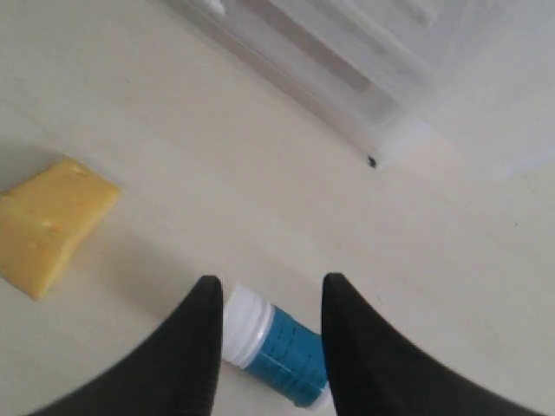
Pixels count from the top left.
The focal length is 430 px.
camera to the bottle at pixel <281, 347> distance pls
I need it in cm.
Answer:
21.9 centimeters
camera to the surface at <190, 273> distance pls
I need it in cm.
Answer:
25.3 centimeters
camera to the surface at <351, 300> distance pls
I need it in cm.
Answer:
10.0 centimeters
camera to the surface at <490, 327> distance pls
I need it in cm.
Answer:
32.1 centimeters
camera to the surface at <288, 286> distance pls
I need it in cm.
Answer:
27.4 centimeters
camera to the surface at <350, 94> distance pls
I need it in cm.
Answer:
32.0 centimeters
